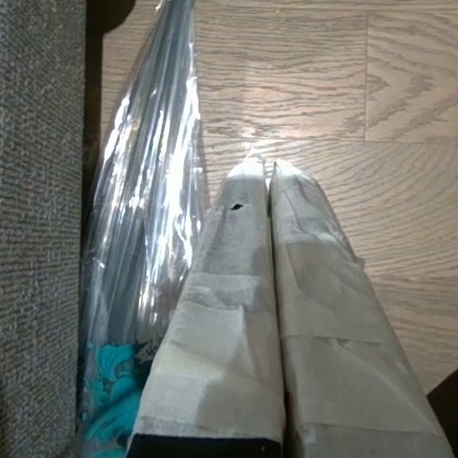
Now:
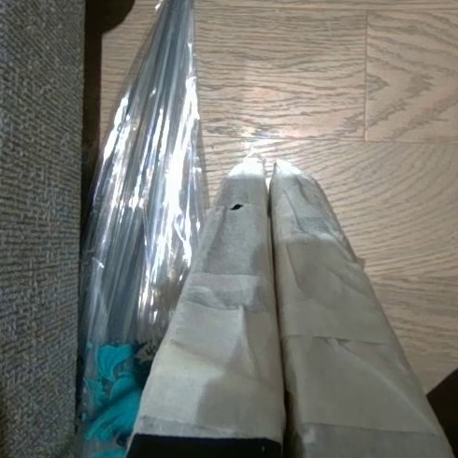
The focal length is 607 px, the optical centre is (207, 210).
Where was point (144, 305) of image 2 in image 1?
[144, 305]
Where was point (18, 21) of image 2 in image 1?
[19, 21]
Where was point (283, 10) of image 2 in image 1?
[284, 11]
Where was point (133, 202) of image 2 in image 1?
[133, 202]
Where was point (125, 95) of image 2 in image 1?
[126, 96]
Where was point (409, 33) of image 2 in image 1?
[410, 33]
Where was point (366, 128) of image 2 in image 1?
[367, 128]
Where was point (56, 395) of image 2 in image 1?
[57, 395]
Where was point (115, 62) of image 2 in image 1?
[116, 62]
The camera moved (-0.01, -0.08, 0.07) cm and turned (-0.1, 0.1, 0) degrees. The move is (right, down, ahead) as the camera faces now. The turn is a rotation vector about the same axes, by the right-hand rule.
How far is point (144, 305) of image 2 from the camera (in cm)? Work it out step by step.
Same point in image 1: (144, 305)
Lens distortion: small
Corrected for the turn = (144, 305) rotated by (0.1, -0.1, 0) degrees = (143, 304)
Disparity in x = 143 - 144 = -1 px, too small to triangulate
Depth by eye ≈ 52.6 cm
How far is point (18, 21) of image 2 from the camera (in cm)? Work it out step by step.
Same point in image 1: (19, 21)
Lens distortion: small
Corrected for the turn = (19, 21) rotated by (0.1, -0.1, 0) degrees = (18, 20)
Disparity in y = 20 - 21 = -1 px, too small to triangulate
Depth by eye ≈ 32.8 cm
